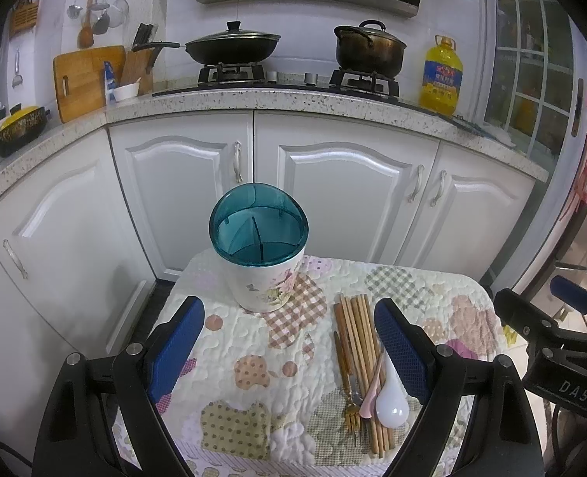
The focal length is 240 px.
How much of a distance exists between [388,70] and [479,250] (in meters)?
0.674

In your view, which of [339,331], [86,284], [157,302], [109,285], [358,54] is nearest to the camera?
[339,331]

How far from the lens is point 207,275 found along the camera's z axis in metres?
0.380

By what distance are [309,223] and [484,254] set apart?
26.49 inches

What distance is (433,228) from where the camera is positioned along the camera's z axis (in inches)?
24.77

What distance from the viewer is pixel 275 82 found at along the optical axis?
0.517 metres

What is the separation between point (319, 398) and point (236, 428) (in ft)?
0.343

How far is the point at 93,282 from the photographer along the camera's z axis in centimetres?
51.9

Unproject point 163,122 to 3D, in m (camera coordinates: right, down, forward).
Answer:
(-0.323, -0.292, 0.486)

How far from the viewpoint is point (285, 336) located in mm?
303

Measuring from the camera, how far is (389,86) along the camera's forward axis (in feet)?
2.105

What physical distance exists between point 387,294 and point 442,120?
16.28 inches

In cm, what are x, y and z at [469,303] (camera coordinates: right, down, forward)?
(33.0, 12.1, 34.9)

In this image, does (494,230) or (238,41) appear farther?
(494,230)

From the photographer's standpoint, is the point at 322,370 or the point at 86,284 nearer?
the point at 322,370

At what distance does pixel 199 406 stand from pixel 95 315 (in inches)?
23.05

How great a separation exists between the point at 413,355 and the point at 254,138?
54.0cm

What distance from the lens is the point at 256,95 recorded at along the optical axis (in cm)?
42.9

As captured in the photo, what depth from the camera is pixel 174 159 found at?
0.556 meters

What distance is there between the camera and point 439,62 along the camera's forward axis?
24.42 inches

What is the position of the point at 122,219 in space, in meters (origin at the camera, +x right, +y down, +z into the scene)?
(-0.571, -0.063, 0.650)

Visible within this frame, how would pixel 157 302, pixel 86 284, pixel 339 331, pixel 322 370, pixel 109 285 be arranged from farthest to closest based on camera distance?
1. pixel 157 302
2. pixel 109 285
3. pixel 86 284
4. pixel 339 331
5. pixel 322 370

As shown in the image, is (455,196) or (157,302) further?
(157,302)
